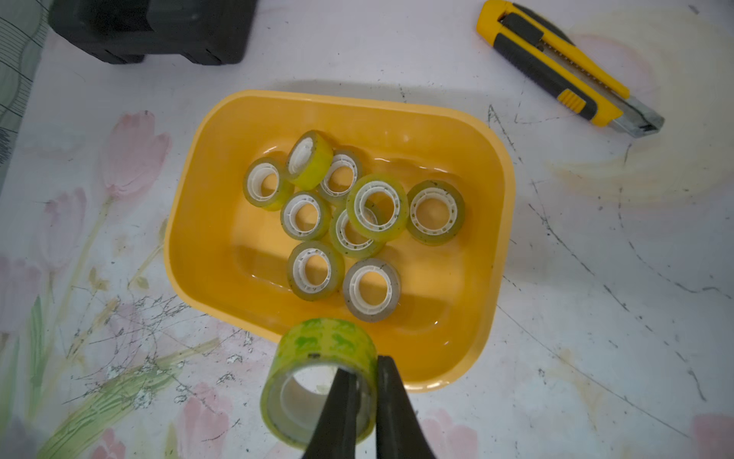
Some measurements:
Query: If the image is turned a quarter turn counterclockwise, does the yellow utility knife seen at (526, 39) end up lower or higher than the tape roll seen at (263, 168)?
Result: higher
Query: If the camera panned right, would the yellow utility knife seen at (526, 39)'s distance from the centre of the view grow?
Result: no
